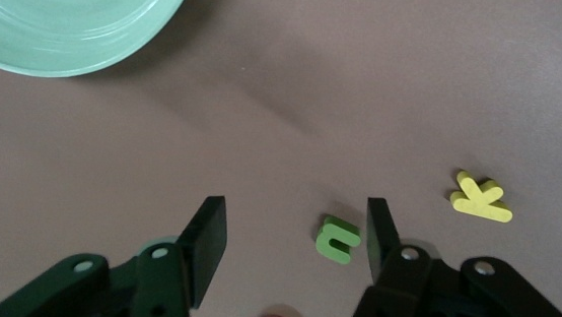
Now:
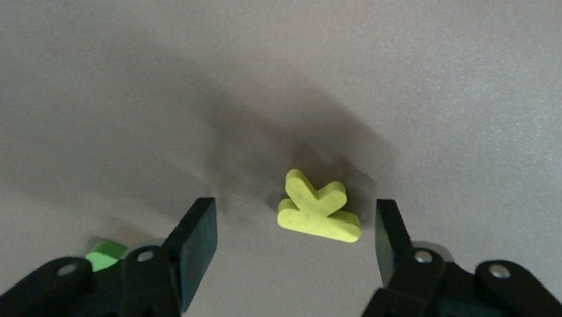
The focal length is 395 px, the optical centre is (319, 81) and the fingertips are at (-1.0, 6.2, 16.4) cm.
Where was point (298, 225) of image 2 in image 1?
[468, 209]
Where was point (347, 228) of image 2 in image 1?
[501, 212]
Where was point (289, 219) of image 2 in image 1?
[461, 206]
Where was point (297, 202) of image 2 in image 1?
[468, 194]
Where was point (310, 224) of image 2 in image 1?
[476, 209]
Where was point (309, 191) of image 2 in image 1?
[477, 186]
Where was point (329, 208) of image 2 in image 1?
[490, 198]
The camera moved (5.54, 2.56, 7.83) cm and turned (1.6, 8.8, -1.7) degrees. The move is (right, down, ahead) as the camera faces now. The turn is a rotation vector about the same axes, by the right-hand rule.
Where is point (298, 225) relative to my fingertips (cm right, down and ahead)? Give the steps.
In image 1: (468, 209)
Lens distortion: small
Without the rotation = (468, 209) rotated by (-1.6, -8.8, 1.7) degrees = (399, 219)
Parallax in x = 399 - 298 = 101 px
Pixels from centre = 399 - 319 = 80 px
Depth = (focal length * move right - pixels from centre * move ahead) / parallax = (395 * 5.54 - 80 * 7.83) / 101 = (2188.3 - 626.4) / 101 = 1561.9 / 101 = 15.5 cm
Right of the camera = (x - centre x) * depth / focal length = (298 - 319) * 15.5 / 395 = -0.8 cm
Down from the camera = (y - centre y) * depth / focal length = (225 - 81) * 15.5 / 395 = 5.7 cm
From the fingertips = (right, down, depth) - fingertips = (-0.8, 5.7, 15.5) - (-1.0, 6.2, 16.4) = (0.2, -0.5, -0.9) cm
Between the fingers? yes
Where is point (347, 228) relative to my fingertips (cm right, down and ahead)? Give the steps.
In image 1: (501, 212)
Lens distortion: small
Without the rotation = (501, 212) rotated by (-1.6, -8.8, 1.7) degrees = (429, 221)
Parallax in x = 429 - 347 = 82 px
Pixels from centre = 429 - 319 = 110 px
Depth = (focal length * move right - pixels from centre * move ahead) / parallax = (395 * 5.54 - 110 * 7.83) / 82 = (2188.3 - 861.3) / 82 = 1327 / 82 = 16.2 cm
Right of the camera = (x - centre x) * depth / focal length = (347 - 319) * 16.2 / 395 = 1.1 cm
Down from the camera = (y - centre y) * depth / focal length = (228 - 81) * 16.2 / 395 = 6.0 cm
From the fingertips = (right, down, depth) - fingertips = (1.1, 6.0, 16.2) - (-1.0, 6.2, 16.4) = (2.1, -0.2, -0.2) cm
Between the fingers? maybe
